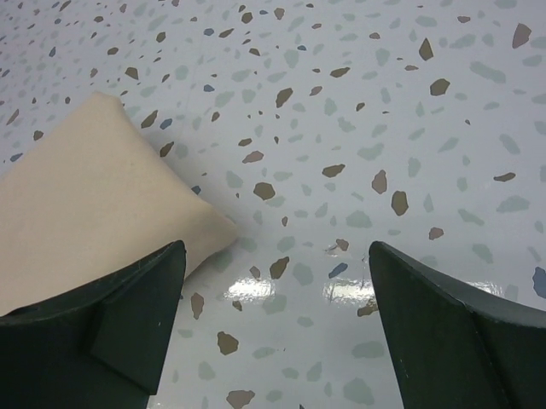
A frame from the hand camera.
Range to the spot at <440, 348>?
The depth is 8.5 centimeters.
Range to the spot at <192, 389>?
The depth is 24.7 centimeters.
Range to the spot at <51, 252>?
The depth is 25.0 centimeters.
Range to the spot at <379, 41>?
The depth is 32.2 centimeters.
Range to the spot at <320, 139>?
The depth is 29.9 centimeters.
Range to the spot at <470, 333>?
The depth is 7.1 centimeters.
